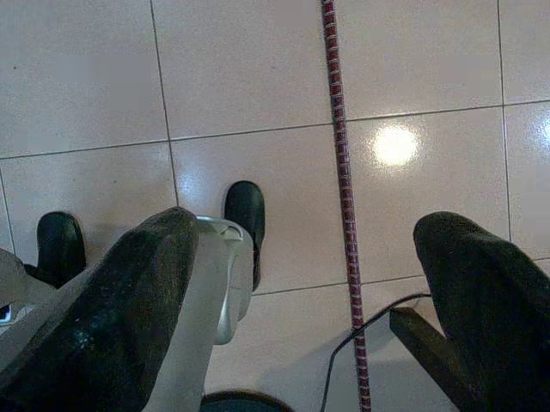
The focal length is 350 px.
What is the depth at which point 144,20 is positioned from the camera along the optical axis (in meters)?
0.599

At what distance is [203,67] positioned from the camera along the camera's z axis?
0.611 m

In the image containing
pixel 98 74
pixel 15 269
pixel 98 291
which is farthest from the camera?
pixel 98 74

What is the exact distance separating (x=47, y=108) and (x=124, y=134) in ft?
0.443

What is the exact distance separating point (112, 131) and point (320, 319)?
523 millimetres

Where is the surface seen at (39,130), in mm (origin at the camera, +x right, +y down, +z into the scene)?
(-415, -127, 605)

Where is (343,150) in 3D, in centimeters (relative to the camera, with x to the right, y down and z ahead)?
(12.7, -9.6, 63.5)

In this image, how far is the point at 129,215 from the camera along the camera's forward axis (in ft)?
2.087

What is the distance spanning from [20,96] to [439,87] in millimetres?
751

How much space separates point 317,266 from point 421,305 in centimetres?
22.0

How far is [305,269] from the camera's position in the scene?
657 mm

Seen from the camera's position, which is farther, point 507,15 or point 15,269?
point 507,15

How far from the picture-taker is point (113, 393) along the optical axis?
0.060 metres

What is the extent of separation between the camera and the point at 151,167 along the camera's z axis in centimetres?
62.9

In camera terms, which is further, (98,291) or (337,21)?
(337,21)

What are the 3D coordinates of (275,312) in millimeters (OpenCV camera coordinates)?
(2, 212, 665)

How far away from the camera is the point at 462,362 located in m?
0.079

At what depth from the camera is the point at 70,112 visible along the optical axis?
604 mm

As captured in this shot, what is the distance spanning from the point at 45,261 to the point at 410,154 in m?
0.685

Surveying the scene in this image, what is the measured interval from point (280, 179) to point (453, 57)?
394 millimetres

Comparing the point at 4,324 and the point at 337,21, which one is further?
the point at 337,21

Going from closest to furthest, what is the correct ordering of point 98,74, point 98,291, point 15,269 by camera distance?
point 98,291 → point 15,269 → point 98,74

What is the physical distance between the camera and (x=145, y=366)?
6.9cm
